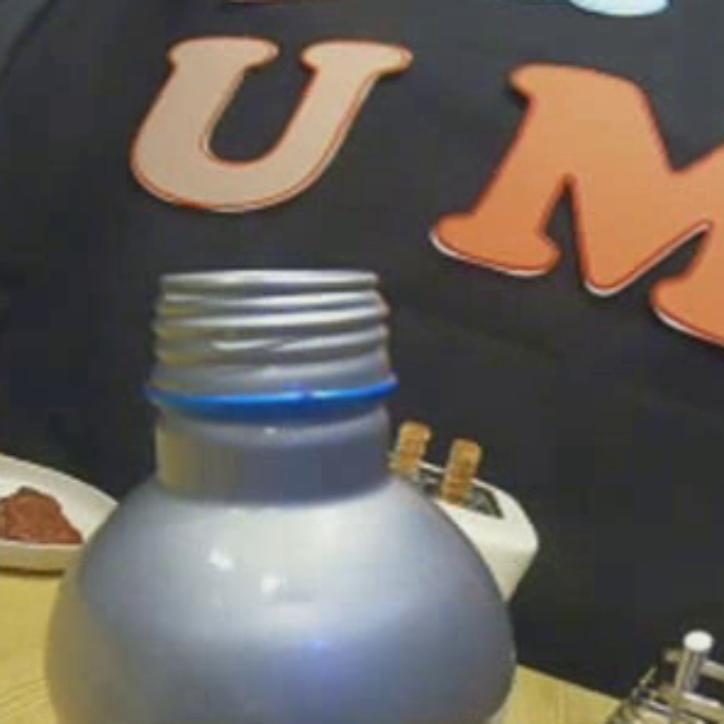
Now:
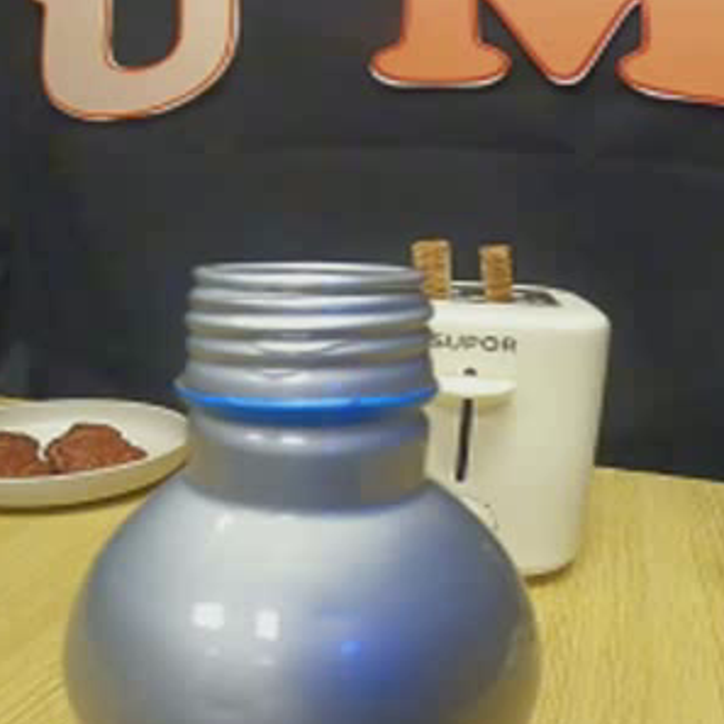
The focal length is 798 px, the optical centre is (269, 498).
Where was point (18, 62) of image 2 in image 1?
[121, 115]
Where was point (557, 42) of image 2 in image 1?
[611, 251]
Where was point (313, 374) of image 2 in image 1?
moved
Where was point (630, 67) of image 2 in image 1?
[664, 291]
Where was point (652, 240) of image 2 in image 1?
[604, 463]
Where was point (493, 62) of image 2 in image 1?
[544, 255]
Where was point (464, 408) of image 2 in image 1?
hidden
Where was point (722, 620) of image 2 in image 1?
out of view
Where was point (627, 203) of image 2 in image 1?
[598, 425]
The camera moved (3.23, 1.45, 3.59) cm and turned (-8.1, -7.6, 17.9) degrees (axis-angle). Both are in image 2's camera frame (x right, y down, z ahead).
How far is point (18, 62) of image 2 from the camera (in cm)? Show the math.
In image 1: (121, 115)
Lens distortion: too large to triangulate
Estimated depth ≈ 79.6 cm
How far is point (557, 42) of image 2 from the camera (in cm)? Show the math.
In image 1: (611, 251)
Lens distortion: too large to triangulate
Estimated depth ≈ 54.4 cm
